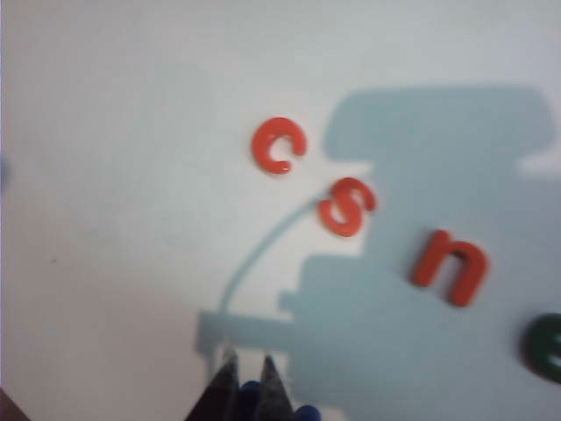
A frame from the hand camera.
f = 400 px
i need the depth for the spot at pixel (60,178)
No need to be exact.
21 centimeters
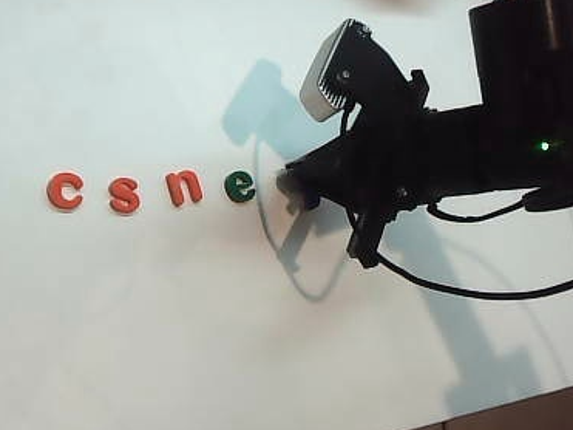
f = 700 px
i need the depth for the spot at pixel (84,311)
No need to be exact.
44 centimeters
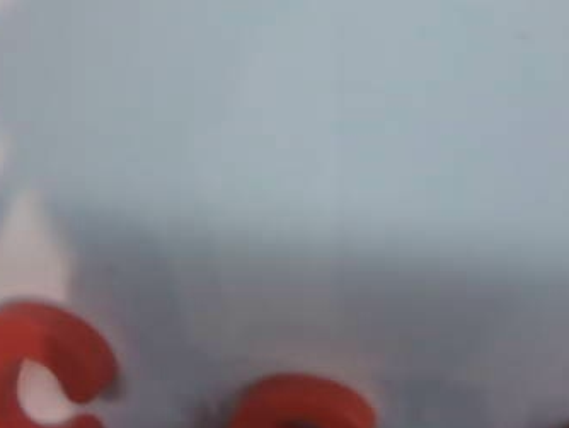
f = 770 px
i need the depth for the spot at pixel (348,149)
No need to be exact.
9 centimeters
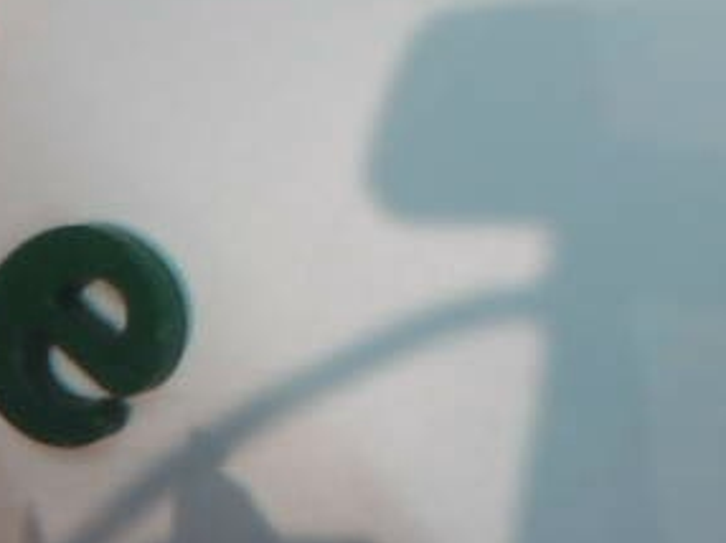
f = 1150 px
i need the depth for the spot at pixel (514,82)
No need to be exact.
12 centimeters
